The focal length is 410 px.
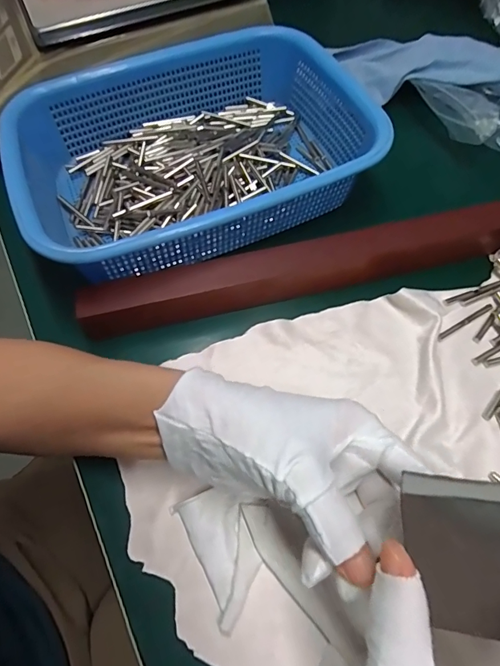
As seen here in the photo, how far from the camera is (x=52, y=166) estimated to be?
0.370m

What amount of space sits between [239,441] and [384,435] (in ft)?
0.238

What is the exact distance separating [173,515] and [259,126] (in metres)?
0.357

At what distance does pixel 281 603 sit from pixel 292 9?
0.632m

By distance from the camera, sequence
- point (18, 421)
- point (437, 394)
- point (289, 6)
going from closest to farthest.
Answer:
point (18, 421) < point (437, 394) < point (289, 6)

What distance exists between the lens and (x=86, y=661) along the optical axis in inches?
14.65

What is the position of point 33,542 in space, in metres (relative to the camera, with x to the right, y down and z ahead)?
(-0.209, 0.200, 0.407)

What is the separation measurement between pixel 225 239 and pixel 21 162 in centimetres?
21.7

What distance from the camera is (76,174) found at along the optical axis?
1.207ft

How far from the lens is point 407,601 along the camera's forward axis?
15.9 cm

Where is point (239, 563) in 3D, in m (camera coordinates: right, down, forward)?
(-0.006, 0.129, 0.245)

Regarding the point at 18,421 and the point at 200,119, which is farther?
the point at 200,119

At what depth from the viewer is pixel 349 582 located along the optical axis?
185mm

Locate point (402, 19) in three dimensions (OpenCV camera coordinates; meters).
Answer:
(0.225, -0.468, 0.570)

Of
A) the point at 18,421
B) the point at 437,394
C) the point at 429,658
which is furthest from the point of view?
the point at 437,394

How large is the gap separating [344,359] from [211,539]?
14.6 cm

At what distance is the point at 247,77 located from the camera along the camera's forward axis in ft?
1.280

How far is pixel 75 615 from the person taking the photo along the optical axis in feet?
1.289

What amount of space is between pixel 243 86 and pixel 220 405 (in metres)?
0.347

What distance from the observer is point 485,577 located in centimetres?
15.9

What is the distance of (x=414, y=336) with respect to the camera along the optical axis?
306 mm

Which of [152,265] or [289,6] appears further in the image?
[289,6]

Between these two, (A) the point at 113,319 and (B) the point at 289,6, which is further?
(B) the point at 289,6
